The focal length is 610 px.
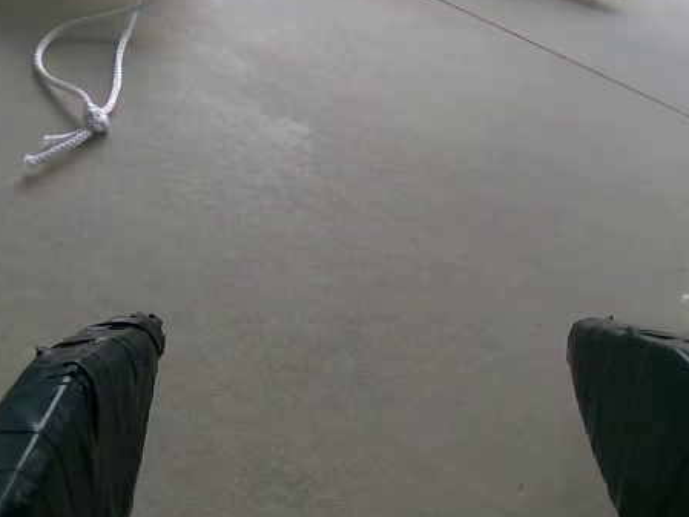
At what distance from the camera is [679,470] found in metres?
0.073

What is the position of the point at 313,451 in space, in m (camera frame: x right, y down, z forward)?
(-0.008, 0.050, 0.157)

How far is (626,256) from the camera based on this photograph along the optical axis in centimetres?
23.6

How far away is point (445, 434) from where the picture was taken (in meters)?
0.169

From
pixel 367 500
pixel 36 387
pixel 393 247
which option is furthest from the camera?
pixel 393 247

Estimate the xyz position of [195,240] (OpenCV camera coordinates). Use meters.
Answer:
(-0.047, -0.006, 0.193)

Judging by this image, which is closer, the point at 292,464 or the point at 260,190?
the point at 292,464

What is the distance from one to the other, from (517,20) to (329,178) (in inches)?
7.14

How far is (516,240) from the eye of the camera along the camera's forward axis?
0.230 meters

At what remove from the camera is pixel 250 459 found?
0.498 ft

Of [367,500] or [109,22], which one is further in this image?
[109,22]

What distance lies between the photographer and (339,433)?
0.162 m

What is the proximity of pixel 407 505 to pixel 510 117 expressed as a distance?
18.9 cm

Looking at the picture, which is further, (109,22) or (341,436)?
(109,22)

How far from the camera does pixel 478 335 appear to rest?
0.196 metres

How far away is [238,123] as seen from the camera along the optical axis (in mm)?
235

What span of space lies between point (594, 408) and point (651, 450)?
0.016 meters

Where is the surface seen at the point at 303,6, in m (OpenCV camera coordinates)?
(-0.021, -0.123, 0.304)

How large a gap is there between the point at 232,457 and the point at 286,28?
0.681 feet

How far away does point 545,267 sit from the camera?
0.223 meters

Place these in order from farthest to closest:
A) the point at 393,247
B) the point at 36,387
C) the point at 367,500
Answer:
the point at 393,247
the point at 367,500
the point at 36,387

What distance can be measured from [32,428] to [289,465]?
101 millimetres

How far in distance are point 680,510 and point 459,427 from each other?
3.99 inches
